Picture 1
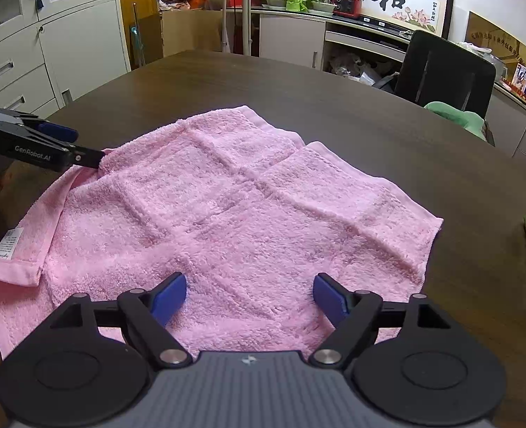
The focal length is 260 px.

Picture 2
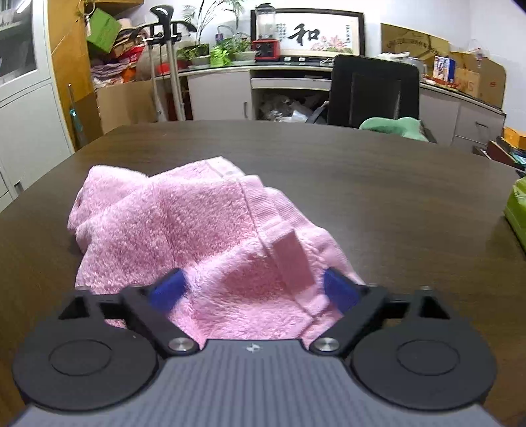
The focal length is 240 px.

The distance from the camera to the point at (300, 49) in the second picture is 152.2 centimeters.
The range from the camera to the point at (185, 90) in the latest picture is 143.8 centimeters.
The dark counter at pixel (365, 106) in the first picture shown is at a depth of 36.8 centimeters.
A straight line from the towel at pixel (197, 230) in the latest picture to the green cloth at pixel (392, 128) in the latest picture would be 102.3 centimeters long.
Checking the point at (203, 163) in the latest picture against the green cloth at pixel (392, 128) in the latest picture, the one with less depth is the point at (203, 163) in the latest picture.
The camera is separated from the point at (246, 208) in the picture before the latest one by 19.4 centimeters.
